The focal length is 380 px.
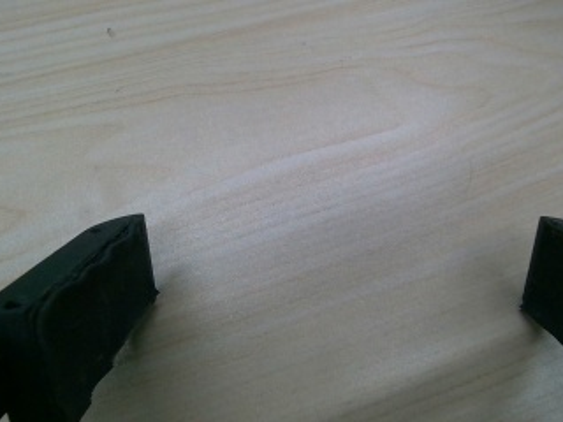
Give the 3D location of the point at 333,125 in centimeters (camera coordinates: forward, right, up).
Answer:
(11.8, 1.6, 2.7)

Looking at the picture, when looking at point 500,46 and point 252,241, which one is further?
point 500,46

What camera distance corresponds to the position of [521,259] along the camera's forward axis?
97 mm

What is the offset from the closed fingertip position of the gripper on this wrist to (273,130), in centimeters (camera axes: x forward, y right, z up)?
(0.6, -1.9, 3.2)

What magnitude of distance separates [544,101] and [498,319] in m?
0.076

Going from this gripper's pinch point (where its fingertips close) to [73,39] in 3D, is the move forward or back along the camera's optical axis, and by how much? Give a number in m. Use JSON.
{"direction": "forward", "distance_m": 0.029}

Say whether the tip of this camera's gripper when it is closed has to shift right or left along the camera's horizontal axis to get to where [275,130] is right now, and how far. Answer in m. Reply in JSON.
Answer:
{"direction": "left", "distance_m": 0.018}

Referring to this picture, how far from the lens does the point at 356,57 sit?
0.131 m

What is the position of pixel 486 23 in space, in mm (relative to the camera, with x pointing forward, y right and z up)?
(135, 75, 69)

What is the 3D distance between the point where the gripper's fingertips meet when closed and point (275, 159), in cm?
2.9

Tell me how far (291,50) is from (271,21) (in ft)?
0.054

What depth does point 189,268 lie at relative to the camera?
0.333 feet

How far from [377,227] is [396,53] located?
0.067 m

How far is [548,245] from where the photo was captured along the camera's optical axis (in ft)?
0.245

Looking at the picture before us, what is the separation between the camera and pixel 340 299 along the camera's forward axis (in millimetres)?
95

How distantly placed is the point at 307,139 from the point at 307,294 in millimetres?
48

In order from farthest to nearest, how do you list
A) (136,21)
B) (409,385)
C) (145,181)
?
(136,21) → (145,181) → (409,385)

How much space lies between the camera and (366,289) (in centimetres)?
9.6

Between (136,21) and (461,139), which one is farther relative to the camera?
(136,21)

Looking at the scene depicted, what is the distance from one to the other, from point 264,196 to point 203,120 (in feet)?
0.111

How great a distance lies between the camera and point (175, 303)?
9.8cm

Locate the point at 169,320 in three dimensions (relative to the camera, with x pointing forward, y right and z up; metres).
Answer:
(0.096, -0.027, -0.027)

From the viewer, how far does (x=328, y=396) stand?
0.086 meters

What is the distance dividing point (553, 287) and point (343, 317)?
46mm

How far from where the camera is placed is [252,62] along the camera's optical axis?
0.433 feet

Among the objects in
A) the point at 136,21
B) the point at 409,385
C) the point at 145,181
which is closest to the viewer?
the point at 409,385
